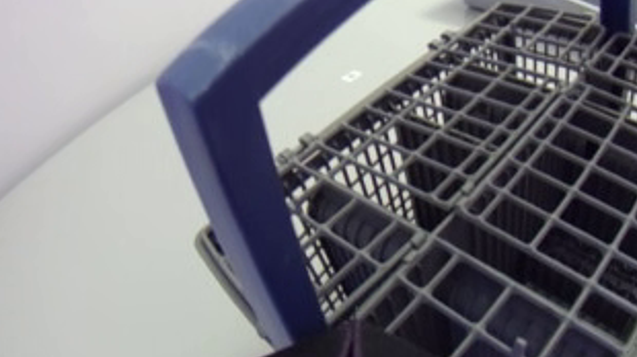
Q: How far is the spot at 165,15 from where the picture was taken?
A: 23.1 inches
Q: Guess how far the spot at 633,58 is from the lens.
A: 7.2 inches
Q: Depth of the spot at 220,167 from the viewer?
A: 3.5 inches
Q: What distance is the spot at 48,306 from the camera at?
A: 13.7 inches
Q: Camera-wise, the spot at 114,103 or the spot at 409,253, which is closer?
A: the spot at 409,253
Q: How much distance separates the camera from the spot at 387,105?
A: 8.3 inches
